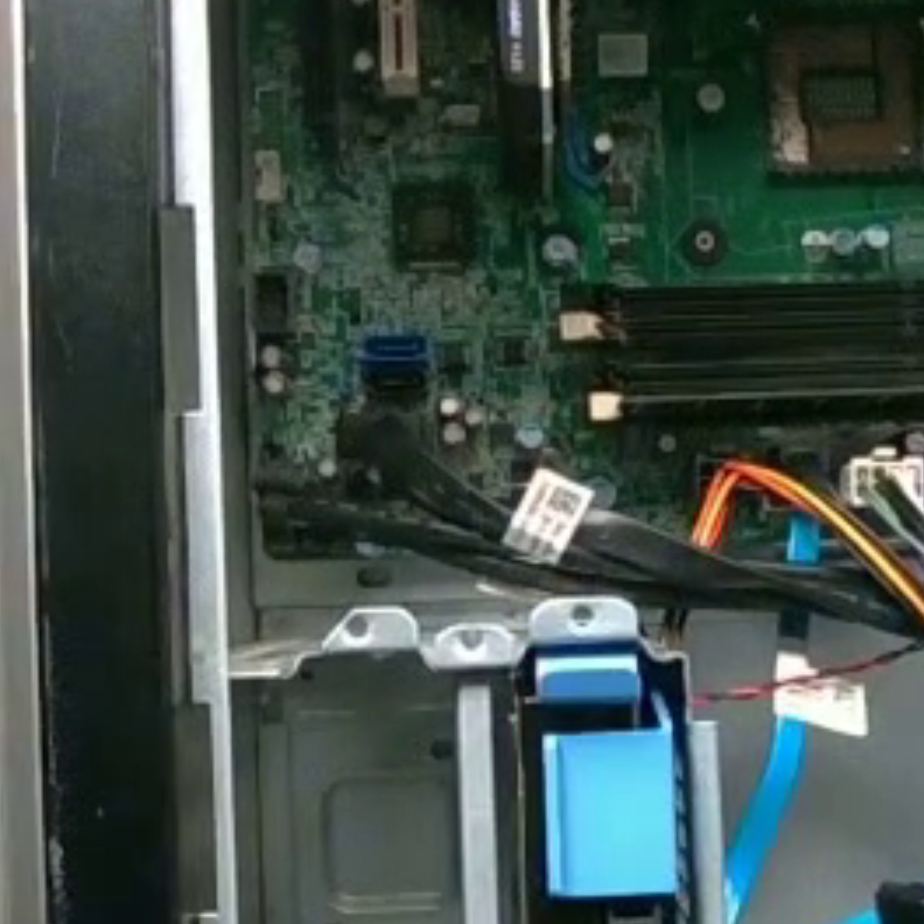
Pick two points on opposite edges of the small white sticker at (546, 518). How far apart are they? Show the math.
Physical size ≈ 2.0 cm
Edges: (527, 558), (566, 480)
Apparent size = √((566 − 527)² + (558 − 480)²) = 87 px
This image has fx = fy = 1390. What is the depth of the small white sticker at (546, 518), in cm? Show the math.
Depth = focal length × physical size / apparent size = 1390 × 2.0 / 87 = 32.0 cm
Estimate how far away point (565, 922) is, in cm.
22.7
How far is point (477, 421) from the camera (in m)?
0.36
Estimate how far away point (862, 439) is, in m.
0.36
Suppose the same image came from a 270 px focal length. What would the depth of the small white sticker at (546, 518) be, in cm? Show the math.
Depth = focal length × physical size / apparent size = 270 × 2.0 / 87 = 6.2 cm
